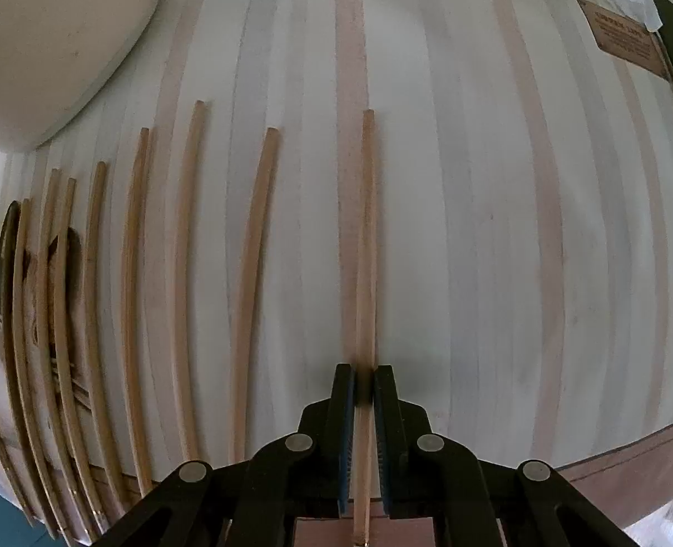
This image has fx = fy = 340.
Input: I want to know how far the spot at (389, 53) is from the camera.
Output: The spot at (389, 53) appears at a camera distance of 12.5 cm.
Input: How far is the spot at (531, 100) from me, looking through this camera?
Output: The image puts the spot at (531, 100) at a depth of 12.2 cm.
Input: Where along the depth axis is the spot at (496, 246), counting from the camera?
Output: In this image, the depth of the spot at (496, 246) is roughly 12.3 cm.
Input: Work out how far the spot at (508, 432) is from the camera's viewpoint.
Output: The distance from the camera to the spot at (508, 432) is 12.1 cm.
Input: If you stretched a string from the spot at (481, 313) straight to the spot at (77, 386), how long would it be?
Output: Measured in 3D, the distance from the spot at (481, 313) to the spot at (77, 386) is 19.4 cm.
